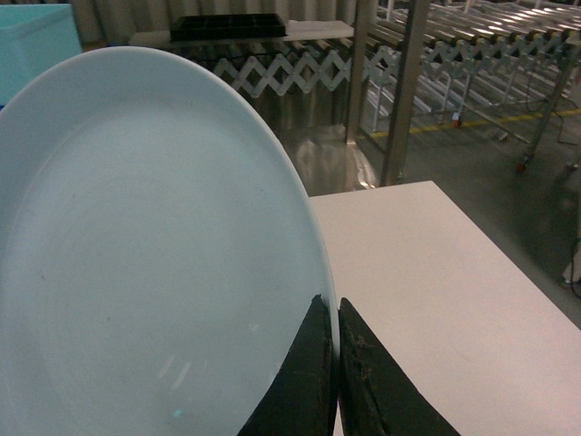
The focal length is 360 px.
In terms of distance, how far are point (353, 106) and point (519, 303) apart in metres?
1.024

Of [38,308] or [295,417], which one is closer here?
[295,417]

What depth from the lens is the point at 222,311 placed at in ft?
0.391

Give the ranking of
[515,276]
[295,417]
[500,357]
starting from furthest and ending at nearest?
[515,276] → [500,357] → [295,417]

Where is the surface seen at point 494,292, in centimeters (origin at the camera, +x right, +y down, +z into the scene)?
(27.6, 9.5, 50.7)

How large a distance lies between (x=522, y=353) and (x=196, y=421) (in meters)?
0.442

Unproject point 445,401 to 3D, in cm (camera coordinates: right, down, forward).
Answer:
(16.0, 18.9, 38.9)

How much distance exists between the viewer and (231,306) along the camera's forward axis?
11.8cm

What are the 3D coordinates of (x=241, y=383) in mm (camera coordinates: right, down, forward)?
(-17, 50, 114)

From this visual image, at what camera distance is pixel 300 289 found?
106 millimetres

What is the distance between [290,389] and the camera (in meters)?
0.067

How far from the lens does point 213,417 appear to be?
11.6 cm

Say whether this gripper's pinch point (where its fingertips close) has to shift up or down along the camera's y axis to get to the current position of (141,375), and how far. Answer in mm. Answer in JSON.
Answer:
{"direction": "down", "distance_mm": 32}

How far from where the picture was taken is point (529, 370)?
41.4 centimetres

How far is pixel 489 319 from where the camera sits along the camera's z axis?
471mm

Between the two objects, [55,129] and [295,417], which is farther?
[55,129]

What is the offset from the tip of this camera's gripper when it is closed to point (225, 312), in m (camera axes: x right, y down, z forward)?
(-0.032, 0.006, 0.018)

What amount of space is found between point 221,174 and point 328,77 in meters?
1.528

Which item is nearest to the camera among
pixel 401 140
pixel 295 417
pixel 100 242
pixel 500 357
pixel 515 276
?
pixel 295 417

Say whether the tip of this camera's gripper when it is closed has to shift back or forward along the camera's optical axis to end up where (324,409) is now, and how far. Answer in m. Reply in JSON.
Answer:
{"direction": "back", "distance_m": 0.032}

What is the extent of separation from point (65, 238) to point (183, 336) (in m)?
0.067

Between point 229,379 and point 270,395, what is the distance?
5.6cm

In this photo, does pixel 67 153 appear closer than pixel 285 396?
No

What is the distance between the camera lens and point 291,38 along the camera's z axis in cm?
151.7

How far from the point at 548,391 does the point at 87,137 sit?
0.486 metres

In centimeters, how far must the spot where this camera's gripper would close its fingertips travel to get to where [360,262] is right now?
47.2

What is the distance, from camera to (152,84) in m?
0.123
